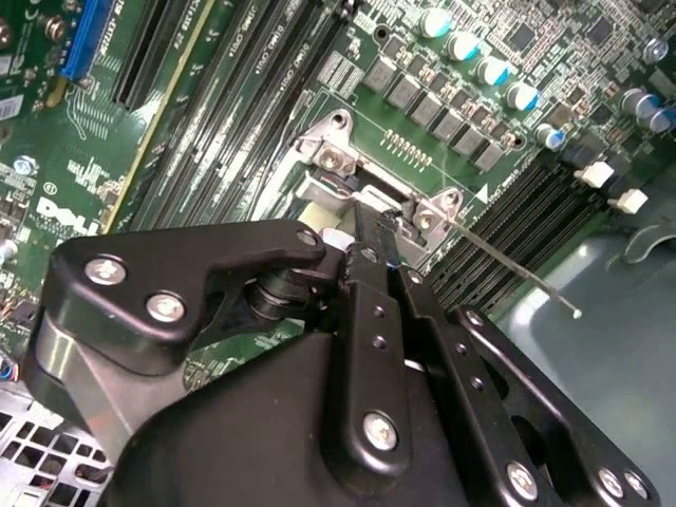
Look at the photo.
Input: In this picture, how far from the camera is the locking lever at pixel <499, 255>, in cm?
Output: Around 18.2 centimeters
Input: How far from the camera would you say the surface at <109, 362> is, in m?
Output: Around 0.065 meters
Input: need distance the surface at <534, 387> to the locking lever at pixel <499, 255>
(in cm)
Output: Around 9.1 centimeters
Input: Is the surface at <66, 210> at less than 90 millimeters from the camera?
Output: No
